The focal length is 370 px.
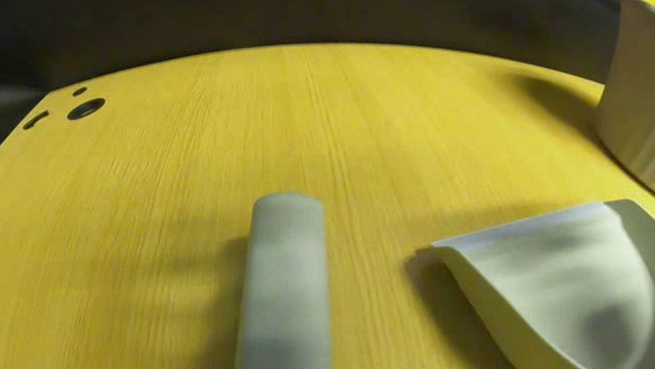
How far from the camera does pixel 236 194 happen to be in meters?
0.223

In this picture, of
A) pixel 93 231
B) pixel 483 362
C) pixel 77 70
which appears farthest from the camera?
pixel 77 70

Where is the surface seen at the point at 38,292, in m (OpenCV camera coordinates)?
(-0.180, 0.063, 0.161)

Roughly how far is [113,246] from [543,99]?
47.9cm

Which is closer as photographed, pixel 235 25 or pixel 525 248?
pixel 525 248

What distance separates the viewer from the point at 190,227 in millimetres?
201

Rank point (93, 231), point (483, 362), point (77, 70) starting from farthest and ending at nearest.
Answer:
point (77, 70), point (93, 231), point (483, 362)

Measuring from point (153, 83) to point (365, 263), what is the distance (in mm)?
343

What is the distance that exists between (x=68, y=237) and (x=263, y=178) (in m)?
0.142

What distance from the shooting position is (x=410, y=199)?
0.737 ft

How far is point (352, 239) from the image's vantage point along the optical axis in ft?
0.655

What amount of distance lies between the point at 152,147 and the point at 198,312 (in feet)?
0.565

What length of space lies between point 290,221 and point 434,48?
455 mm

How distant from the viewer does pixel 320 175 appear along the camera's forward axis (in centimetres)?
23.8

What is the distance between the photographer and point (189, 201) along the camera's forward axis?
0.218 m

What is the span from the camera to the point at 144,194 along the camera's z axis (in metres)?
0.225

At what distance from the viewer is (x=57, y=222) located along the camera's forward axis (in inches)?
8.13

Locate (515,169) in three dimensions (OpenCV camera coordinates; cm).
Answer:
(14.8, -2.2, 25.8)

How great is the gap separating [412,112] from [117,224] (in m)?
0.256

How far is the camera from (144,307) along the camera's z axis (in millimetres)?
158

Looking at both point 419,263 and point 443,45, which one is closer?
point 419,263

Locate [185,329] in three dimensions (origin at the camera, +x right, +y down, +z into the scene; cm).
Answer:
(-7.0, 7.9, 15.2)

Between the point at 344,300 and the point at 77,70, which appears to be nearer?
the point at 344,300
